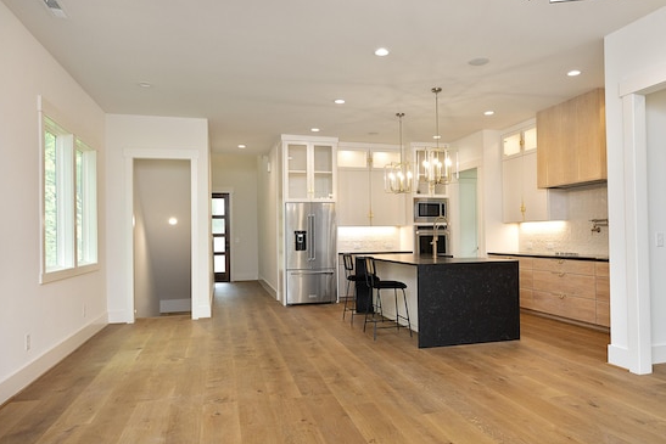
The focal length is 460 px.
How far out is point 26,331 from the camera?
12.3ft

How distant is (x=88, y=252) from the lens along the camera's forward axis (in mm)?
5690

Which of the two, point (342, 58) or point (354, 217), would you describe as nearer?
point (342, 58)

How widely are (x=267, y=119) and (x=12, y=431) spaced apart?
4.71 m

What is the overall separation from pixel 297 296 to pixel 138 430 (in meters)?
4.85

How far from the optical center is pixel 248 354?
4.49 metres

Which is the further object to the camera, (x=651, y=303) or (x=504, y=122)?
(x=504, y=122)

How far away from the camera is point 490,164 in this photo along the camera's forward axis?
23.6ft

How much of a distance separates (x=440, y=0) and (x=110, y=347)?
4551 mm

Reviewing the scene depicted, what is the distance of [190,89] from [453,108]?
3.26 m

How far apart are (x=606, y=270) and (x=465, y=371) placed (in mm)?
2353

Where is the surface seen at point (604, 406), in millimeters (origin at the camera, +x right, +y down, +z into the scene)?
(1746, 1190, 2891)

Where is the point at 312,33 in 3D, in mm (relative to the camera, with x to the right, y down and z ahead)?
(-166, -1548, 3835)

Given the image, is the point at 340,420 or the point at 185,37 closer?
the point at 340,420

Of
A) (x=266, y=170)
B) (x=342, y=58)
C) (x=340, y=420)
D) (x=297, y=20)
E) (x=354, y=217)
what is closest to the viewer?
(x=340, y=420)

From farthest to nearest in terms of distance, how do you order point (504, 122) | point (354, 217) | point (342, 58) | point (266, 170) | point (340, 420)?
1. point (266, 170)
2. point (354, 217)
3. point (504, 122)
4. point (342, 58)
5. point (340, 420)

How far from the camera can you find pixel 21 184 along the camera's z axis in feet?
12.3

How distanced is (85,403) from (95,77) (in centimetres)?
325

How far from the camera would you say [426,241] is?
8.08 meters

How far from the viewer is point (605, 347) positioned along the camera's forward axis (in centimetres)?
439

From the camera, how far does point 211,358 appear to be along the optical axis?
4384mm

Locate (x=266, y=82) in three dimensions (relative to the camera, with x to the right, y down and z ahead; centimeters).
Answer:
(-71, -149, 499)

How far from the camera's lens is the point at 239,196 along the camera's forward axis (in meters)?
12.0
